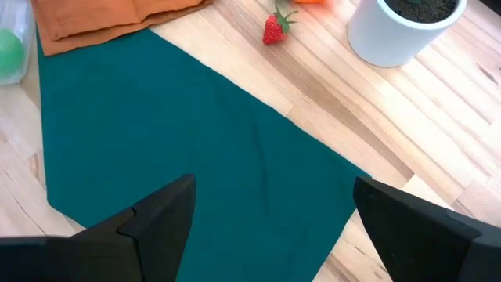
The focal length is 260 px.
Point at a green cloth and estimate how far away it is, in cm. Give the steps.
Pixel: (150, 121)
Opposite edges: (40, 81), (325, 257)
Size in the image = sqrt((325 - 40)**2 + (257 - 81)**2) = 335 px
Actual size ~ 39.2 cm
Distance = focal length * actual size / size in the image = 260 * 39.2 / 335 = 30.4 cm
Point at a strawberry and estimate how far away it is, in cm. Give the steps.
Pixel: (277, 27)
Opposite edges: (267, 20), (288, 31)
Size in the image = sqrt((288 - 267)**2 + (31 - 20)**2) = 24 px
Actual size ~ 2.8 cm
Distance = focal length * actual size / size in the image = 260 * 2.8 / 24 = 30.3 cm
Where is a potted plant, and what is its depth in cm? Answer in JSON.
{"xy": [394, 26], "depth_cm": 25.8}
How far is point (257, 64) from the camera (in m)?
0.322
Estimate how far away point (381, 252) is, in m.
0.091
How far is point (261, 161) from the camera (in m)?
0.289
